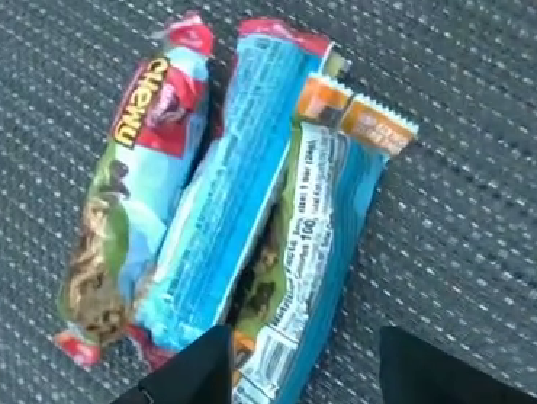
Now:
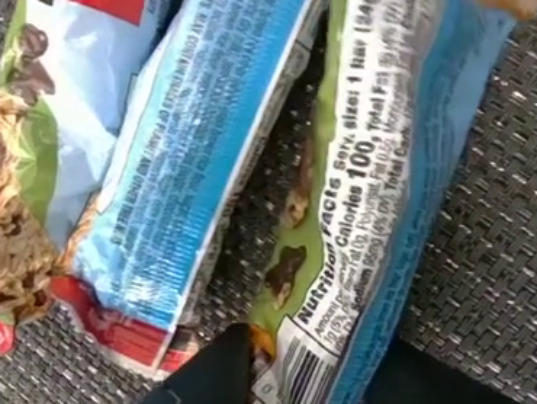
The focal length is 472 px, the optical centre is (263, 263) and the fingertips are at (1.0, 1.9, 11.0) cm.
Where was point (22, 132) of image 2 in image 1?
[107, 223]
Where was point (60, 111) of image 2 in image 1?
[130, 209]
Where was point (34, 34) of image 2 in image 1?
[119, 165]
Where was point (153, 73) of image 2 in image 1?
[194, 192]
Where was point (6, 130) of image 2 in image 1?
[95, 221]
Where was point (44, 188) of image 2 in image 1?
[118, 258]
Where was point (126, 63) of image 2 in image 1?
[176, 182]
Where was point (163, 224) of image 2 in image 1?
[197, 289]
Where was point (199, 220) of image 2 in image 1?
[220, 286]
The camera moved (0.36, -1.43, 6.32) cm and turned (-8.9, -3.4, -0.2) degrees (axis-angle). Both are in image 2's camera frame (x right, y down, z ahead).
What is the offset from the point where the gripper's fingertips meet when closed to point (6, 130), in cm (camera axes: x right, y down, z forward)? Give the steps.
Same point in image 1: (95, 221)
Lens distortion: small
With the camera's turn undone = (95, 221) rotated by (8.9, 3.4, 0.2) degrees = (122, 146)
Disparity in x = 122 - 6 = 116 px
Pixels from centre = 122 - 263 = -141 px
Depth = (focal length · move right - pixels from centre · move ahead) / disparity = (472 · 0.36 - (-141) · 6.32) / 116 = (169.92 - (-891.12)) / 116 = 1061.04 / 116 = 9.1 cm
Right of the camera = (x - centre x) · depth / focal length = (6 - 263) · 9.1 / 472 = -5.0 cm
Down from the camera = (y - centre y) · depth / focal length = (130 - 263) · 9.1 / 472 = -2.6 cm
From the fingertips = (right, down, depth) - fingertips = (-5.0, -2.6, 9.1) - (1.0, 1.9, 11.0) = (-6.0, -4.5, -1.9) cm
Between the fingers? no
